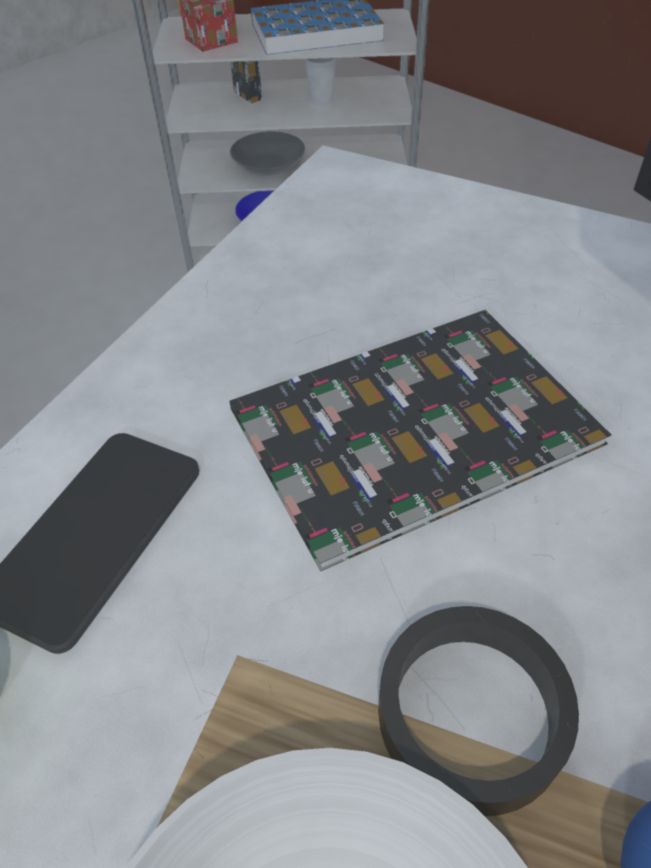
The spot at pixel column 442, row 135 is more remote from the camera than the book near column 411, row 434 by 1932 mm.
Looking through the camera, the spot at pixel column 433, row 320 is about 559 mm away.
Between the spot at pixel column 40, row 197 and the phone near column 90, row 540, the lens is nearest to the phone near column 90, row 540.
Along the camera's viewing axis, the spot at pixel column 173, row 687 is 372 mm out.
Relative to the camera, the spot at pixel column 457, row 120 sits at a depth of 2466 mm.
